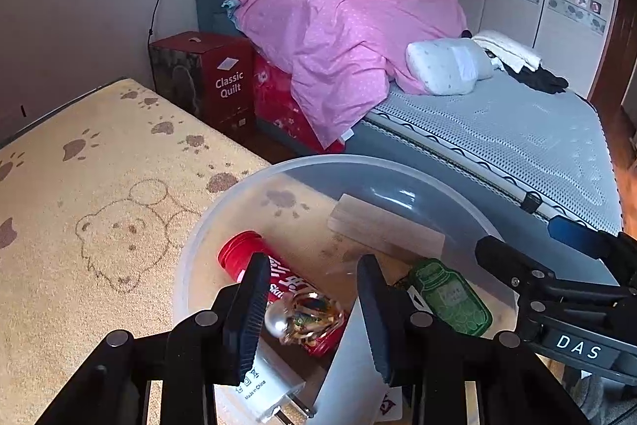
If you listed the objects in the order a Hebrew reader scans a line, which comes last, the red candy tube or the wooden block located at (364, 223)?
=> the red candy tube
Suppose each object is pasted where the other one was. Is the wooden block located at (364, 223) now to the right or left of the red candy tube?
=> left
